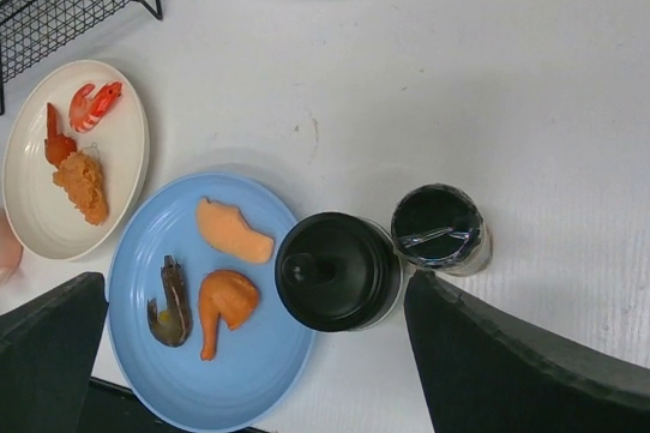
Best lateral move for the gripper to line up with the black-lidded jar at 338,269: right.
Pushing the cream plate at 55,233 to the black-lidded jar moves it, in depth from the camera, closer
If the robot picked up the black-lidded jar, it would carry it to the blue plate at 211,397 by moving it to the left in the frame.
For the blue plate at 211,397 to get to the cream plate at 55,233, it must be dragged across the image to the left.
For the blue plate at 211,397 versus the black-lidded jar in the camera frame, the vertical direction is down.
Considering only the image's vertical axis, the way the blue plate at 211,397 lies from the cream plate at 55,233 is down.
